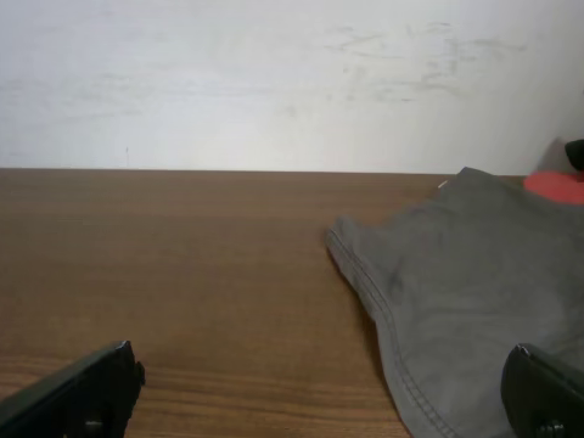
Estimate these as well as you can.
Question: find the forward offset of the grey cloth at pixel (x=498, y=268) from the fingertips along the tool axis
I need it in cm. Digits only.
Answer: 26.4

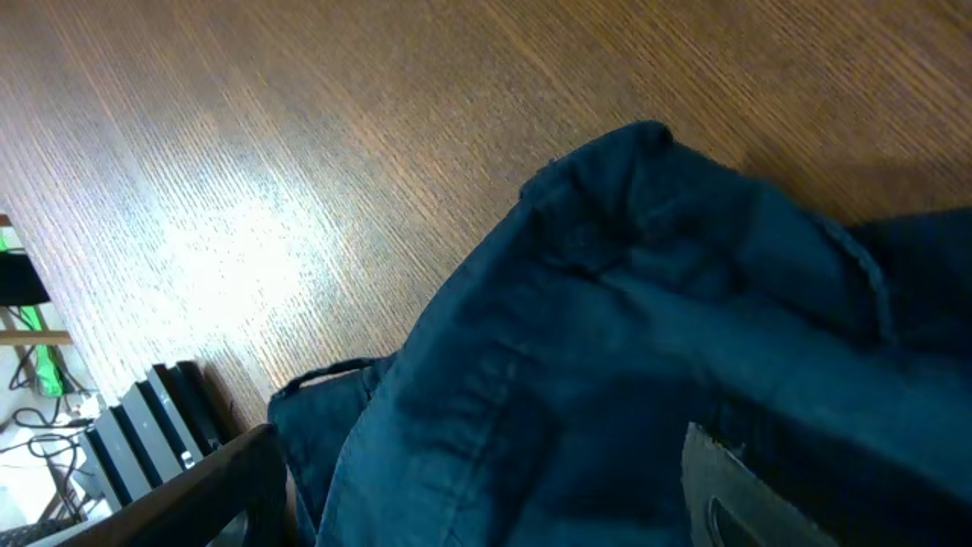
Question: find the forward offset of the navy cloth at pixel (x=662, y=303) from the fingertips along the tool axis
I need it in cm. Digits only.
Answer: 7.6

